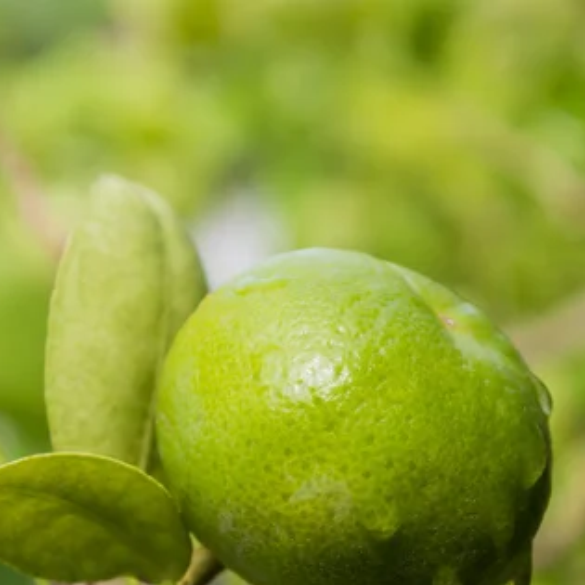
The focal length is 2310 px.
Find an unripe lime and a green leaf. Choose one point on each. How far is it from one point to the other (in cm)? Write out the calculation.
Unripe lime: pixel (357, 442), depth ~ 26.1 cm
Green leaf: pixel (117, 322), depth ~ 28.6 cm
Offset in the image plane ~ 3.4 cm
Depth offset = 28.6 - 26.1 = 2.5 cm
Total distance = sqrt(offset in the image plane**2 + depth offset**2) = sqrt(3.4**2 + 2.5**2) = 4.2 cm
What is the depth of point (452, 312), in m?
0.274
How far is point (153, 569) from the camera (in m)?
0.275
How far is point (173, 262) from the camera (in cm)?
29.2
